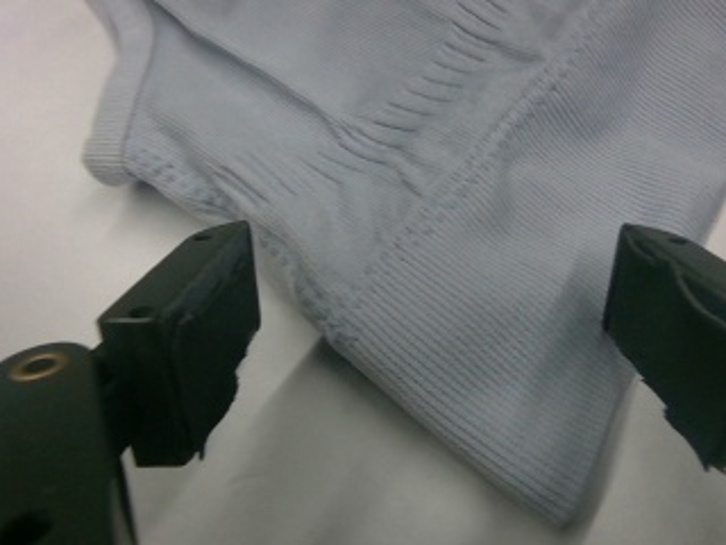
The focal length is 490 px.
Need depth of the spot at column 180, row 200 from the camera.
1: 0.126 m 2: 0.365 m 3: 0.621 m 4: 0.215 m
1: 0.126 m
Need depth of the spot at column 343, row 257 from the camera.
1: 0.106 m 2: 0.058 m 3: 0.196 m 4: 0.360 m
1: 0.106 m
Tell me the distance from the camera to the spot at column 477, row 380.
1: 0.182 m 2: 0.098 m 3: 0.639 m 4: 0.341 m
2: 0.098 m
